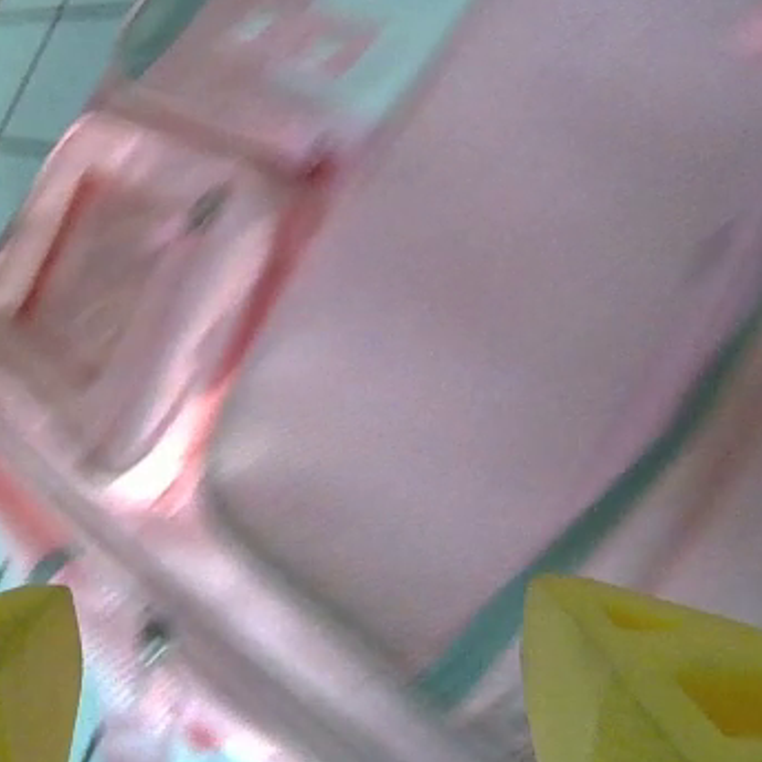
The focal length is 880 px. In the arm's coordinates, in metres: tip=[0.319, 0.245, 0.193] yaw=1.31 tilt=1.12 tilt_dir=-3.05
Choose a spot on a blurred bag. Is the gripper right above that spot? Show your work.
Blurred bag: at (522, 274)
Spot straight below the gripper: (585, 705)
Offset right in the picture ≈ 0.003 m
Offset up in the picture ≈ 0.092 m
Picture right, in the arm's axes = (cos(yaw), sin(yaw)) = (cos(1.31), sin(1.31)) = (0.258, 0.966)
Picture up, in the arm's axes = (-sin(yaw), cos(yaw)) = (-0.966, 0.258)
Move = offset right · picture right + offset up · picture up = 0.003 · (0.258, 0.966) + 0.092 · (-0.966, 0.258) = (-0.088, 0.027) m
New position = tip + move = (0.319, 0.245) + (-0.088, 0.027) = (0.231, 0.272) m
Length of the move = √((-0.088)² + 0.027²) = 0.092 m
Lined up (within 0.02 m)? 0.092 ≥ 0.02, so no
